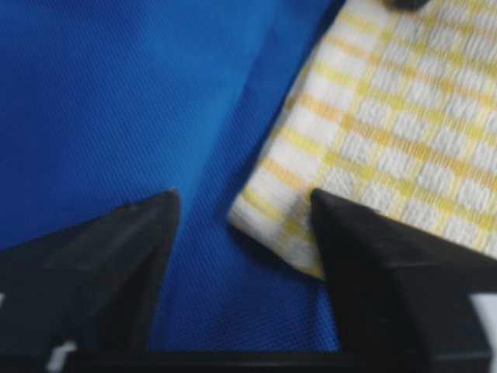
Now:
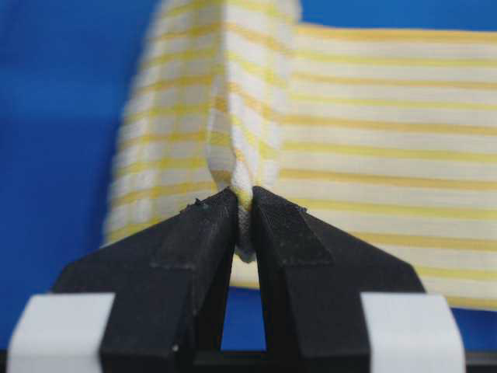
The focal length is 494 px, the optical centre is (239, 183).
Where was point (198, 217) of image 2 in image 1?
on the gripper
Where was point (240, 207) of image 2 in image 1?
moved
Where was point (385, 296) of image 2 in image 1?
on the gripper
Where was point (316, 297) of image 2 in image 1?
on the gripper
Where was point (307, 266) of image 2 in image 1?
on the gripper
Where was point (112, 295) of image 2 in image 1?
on the gripper
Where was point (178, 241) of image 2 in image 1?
on the gripper
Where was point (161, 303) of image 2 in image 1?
on the gripper
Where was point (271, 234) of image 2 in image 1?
on the gripper
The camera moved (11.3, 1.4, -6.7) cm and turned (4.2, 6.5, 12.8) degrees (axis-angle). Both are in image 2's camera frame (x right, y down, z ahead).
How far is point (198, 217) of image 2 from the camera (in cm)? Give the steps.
Match in image 1: it moves with the camera, so can't triangulate
Depth by eye ≈ 11.5 cm
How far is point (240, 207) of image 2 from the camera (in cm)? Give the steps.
Match in image 1: it moved, so can't triangulate
Depth by eye ≈ 14.0 cm
